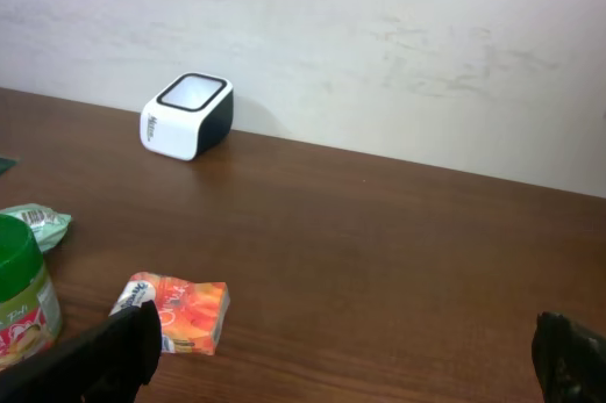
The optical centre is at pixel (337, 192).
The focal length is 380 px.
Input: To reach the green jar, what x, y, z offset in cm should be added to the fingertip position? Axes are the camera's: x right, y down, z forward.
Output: (-18.6, 3.0, 12.0)
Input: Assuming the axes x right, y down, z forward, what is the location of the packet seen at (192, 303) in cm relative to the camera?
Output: (-10.6, 8.2, 27.6)
